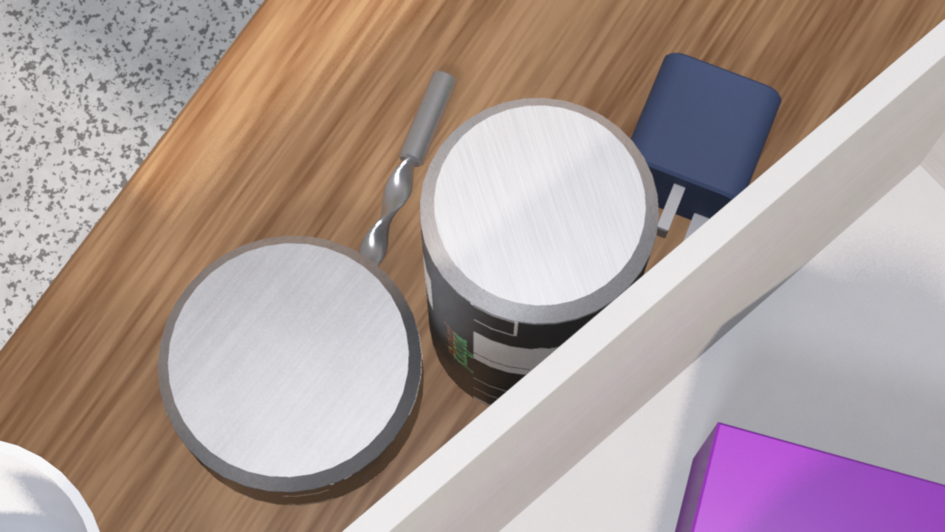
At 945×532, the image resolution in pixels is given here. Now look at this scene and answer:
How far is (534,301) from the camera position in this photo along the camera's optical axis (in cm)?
44.6

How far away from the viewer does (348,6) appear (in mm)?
606

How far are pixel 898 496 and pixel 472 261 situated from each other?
149 millimetres

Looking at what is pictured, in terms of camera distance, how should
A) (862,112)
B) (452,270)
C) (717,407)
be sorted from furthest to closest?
(717,407), (452,270), (862,112)

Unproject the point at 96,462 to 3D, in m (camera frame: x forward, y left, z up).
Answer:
(0.556, 0.126, -0.066)

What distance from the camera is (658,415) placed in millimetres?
558

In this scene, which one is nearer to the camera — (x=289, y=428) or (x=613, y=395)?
(x=613, y=395)

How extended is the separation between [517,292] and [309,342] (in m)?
0.109

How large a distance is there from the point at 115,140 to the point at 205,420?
1.039m

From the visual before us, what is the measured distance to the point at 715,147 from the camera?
552 mm

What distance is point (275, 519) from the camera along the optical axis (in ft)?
1.805

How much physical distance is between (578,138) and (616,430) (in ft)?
0.438

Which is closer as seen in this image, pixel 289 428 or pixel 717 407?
pixel 289 428

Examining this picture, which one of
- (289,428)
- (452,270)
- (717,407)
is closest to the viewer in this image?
(452,270)

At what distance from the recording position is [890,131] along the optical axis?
45.7cm

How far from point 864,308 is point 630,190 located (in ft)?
0.493

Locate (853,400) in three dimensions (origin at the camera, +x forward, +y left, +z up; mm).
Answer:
(559, -129, -45)

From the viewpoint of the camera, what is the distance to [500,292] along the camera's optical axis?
0.446 m

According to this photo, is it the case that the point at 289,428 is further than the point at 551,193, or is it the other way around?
the point at 289,428

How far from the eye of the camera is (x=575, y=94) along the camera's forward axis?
23.46 inches

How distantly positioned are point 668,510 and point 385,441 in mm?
98

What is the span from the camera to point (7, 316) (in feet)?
4.826

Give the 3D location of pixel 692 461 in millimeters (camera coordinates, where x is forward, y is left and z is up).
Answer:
(553, -73, -65)
